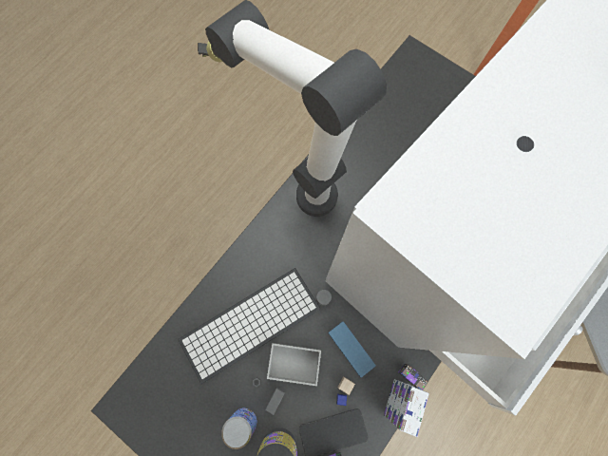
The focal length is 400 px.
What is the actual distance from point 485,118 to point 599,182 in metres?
0.163

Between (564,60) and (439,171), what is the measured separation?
0.254 m

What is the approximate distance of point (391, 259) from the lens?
533 mm

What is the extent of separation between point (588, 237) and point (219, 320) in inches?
32.77

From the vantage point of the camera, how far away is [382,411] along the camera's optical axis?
40.01 inches

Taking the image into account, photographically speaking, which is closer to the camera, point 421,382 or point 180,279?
point 421,382

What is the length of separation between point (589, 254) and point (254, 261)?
0.793 m

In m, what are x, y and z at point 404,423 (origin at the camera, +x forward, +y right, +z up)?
(0.851, 0.211, -0.411)

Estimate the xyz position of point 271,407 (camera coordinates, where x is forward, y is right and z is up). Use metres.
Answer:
(0.991, -0.081, -0.440)

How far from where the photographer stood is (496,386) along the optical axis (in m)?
0.901

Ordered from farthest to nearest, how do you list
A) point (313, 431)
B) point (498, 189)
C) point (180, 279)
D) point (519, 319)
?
1. point (180, 279)
2. point (313, 431)
3. point (498, 189)
4. point (519, 319)

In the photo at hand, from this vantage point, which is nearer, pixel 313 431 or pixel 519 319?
pixel 519 319

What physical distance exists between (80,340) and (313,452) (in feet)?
4.237

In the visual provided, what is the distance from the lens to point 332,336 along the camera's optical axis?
1038 millimetres

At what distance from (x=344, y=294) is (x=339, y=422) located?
1.025 ft

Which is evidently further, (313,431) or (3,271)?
(3,271)

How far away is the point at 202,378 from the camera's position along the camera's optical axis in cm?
101.9

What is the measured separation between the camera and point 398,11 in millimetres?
2260

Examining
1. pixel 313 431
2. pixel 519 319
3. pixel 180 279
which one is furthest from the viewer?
pixel 180 279

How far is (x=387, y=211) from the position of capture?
19.83 inches

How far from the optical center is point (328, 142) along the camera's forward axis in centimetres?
73.2

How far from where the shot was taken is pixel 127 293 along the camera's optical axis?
184.1 centimetres

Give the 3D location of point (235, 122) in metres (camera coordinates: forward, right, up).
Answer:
(2.073, -0.354, 0.544)
